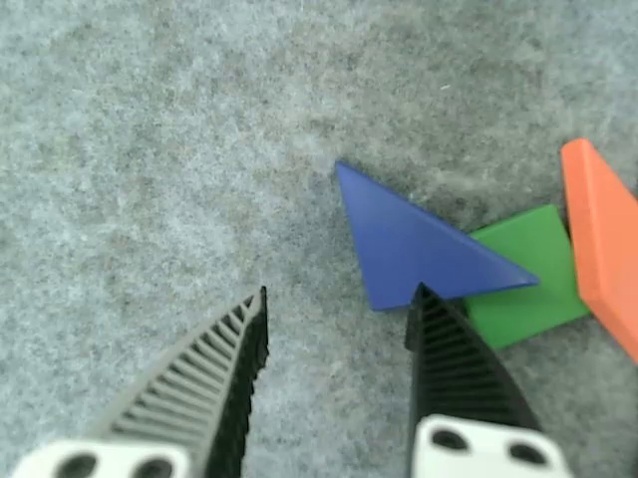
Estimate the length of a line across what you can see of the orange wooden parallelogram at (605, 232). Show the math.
Actual size ≈ 5.9 cm
Endpoints: (595, 150), (619, 343)
Size in the image = √((619 − 595)² + (343 − 150)²) = 194 px
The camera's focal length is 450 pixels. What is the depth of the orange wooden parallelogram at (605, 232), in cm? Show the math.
Depth = focal length × actual size / size in the image = 450 × 5.9 / 194 = 13.7 cm
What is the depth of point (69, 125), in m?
0.15
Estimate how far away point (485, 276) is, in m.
0.13
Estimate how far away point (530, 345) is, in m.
0.15
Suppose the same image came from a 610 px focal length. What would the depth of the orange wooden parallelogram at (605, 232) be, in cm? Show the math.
Depth = focal length × actual size / size in the image = 610 × 5.9 / 194 = 18.6 cm
